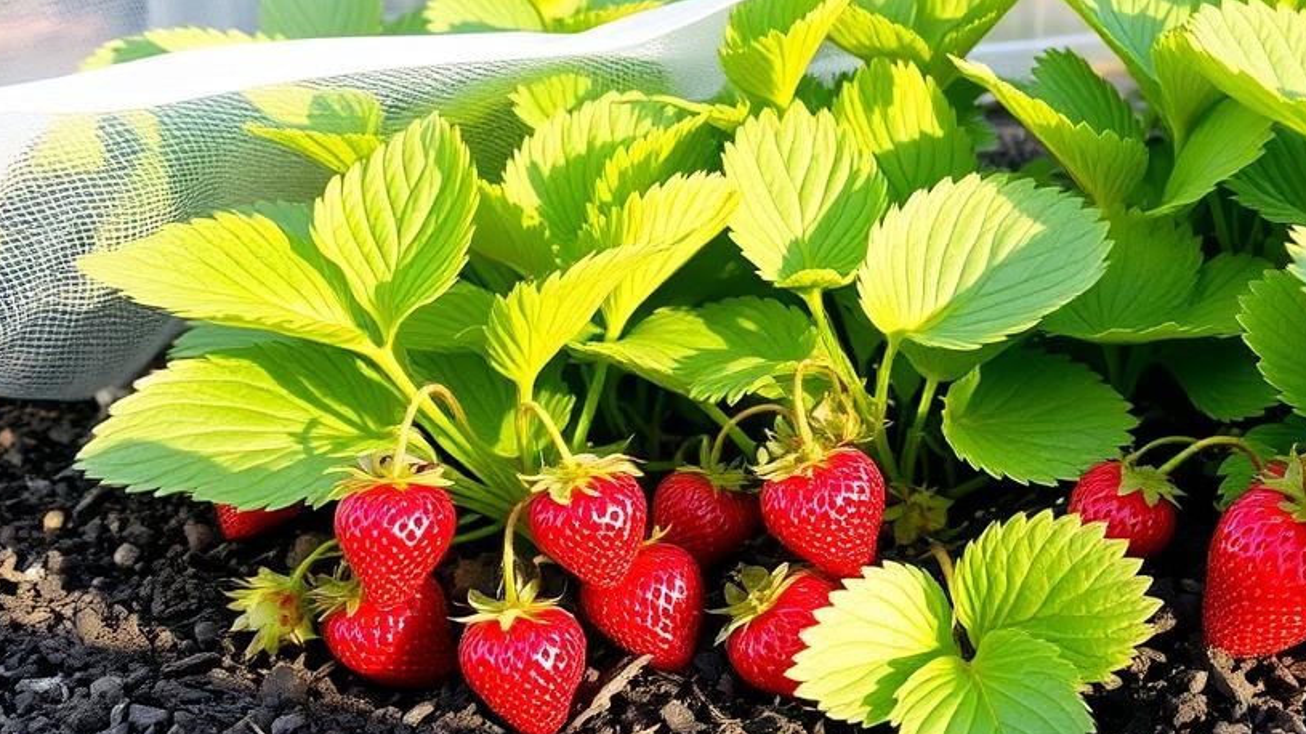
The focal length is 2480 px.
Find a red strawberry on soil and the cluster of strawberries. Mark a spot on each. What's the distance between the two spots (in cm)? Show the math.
Red strawberry on soil: pixel (1284, 560), depth ≈ 50.1 cm
Cluster of strawberries: pixel (587, 548), depth ≈ 51.5 cm
Offset across the image ≈ 14.3 cm
Depth offset = 51.5 - 50.1 = 1.4 cm
Distance = sqrt(offset across the image^2 + depth offset^2) = sqrt(14.3^2 + 1.4^2) = 14.4 cm
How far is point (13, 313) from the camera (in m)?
0.61
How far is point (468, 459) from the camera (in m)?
0.56
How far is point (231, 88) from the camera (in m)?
0.59
